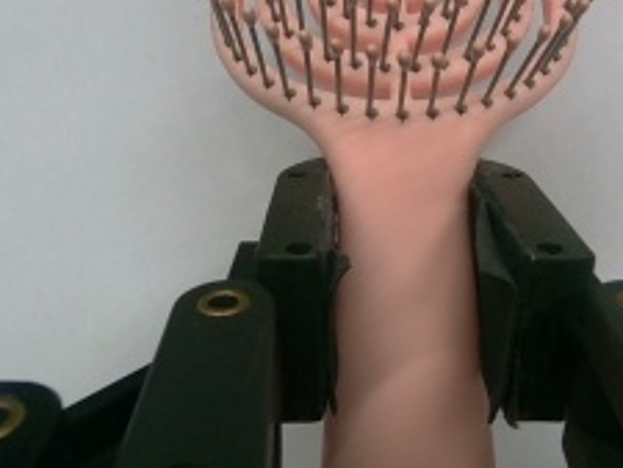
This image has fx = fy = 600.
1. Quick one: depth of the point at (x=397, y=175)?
About 99 millimeters from the camera.
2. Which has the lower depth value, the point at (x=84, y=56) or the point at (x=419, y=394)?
Should be the point at (x=419, y=394).
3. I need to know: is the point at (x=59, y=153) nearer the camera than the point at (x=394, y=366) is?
no
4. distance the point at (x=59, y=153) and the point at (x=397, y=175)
I get 121 millimeters.
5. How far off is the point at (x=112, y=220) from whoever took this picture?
I'd say 168 millimeters.
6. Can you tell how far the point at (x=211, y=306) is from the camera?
The camera is 78 millimeters from the point at (x=211, y=306).
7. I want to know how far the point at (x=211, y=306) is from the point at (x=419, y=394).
About 34 millimeters, straight-line.
